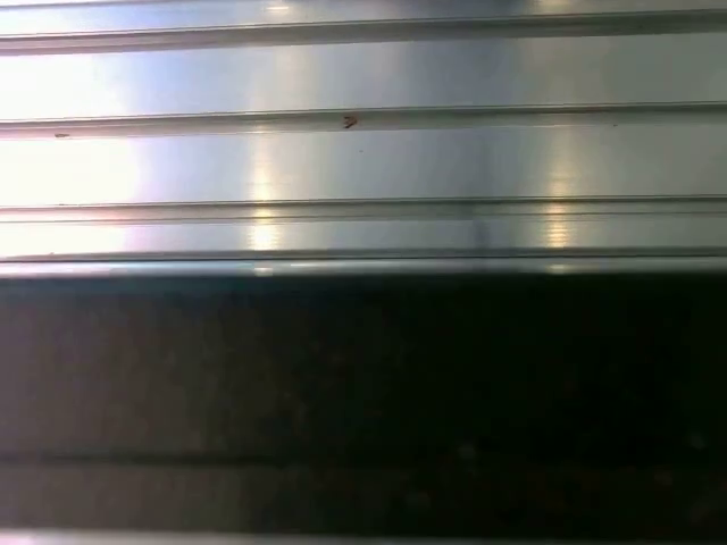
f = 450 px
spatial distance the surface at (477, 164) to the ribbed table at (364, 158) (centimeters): 5.0
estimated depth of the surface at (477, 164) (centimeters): 19.7
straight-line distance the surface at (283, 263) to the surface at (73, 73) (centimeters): 13.3
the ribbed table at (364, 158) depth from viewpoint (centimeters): 20.0
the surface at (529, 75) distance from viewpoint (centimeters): 19.5
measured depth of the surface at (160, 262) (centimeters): 20.7
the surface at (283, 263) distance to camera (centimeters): 20.4
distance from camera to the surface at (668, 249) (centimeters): 19.4
